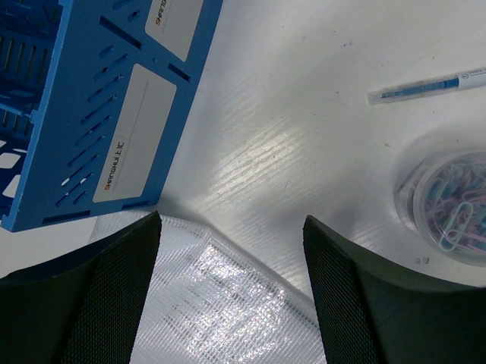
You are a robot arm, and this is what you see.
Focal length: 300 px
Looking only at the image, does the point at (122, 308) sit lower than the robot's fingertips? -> Yes.
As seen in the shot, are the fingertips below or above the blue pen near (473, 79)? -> Below.
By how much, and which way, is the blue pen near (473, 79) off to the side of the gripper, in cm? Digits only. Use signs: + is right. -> 15.3
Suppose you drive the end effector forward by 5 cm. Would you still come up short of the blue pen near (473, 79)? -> Yes.
